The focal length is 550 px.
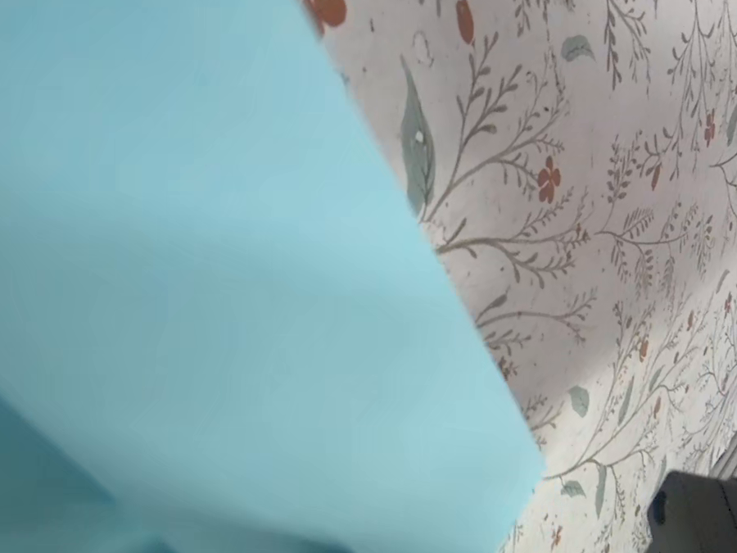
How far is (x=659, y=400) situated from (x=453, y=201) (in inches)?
9.59

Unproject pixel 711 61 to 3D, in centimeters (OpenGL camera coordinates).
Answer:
(16.8, 9.9, -28.6)

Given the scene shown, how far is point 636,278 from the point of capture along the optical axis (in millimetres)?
255

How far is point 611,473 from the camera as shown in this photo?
0.278 meters

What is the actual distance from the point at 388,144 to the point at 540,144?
0.227 ft

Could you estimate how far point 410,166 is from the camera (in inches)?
4.95

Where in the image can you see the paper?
(19,180)

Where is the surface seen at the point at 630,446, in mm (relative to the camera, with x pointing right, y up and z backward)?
(135, -83, -294)

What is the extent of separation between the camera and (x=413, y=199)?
0.128 meters

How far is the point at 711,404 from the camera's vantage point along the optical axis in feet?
1.438

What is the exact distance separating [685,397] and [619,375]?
139mm

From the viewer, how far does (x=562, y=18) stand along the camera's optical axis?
6.58 inches

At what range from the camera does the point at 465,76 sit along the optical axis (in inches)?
5.35

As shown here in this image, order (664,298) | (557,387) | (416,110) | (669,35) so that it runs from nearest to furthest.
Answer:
(416,110) < (557,387) < (669,35) < (664,298)

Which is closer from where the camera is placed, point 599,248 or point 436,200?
point 436,200

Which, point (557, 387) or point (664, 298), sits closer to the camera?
point (557, 387)

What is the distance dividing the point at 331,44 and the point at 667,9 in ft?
0.614

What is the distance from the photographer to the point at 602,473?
0.879ft
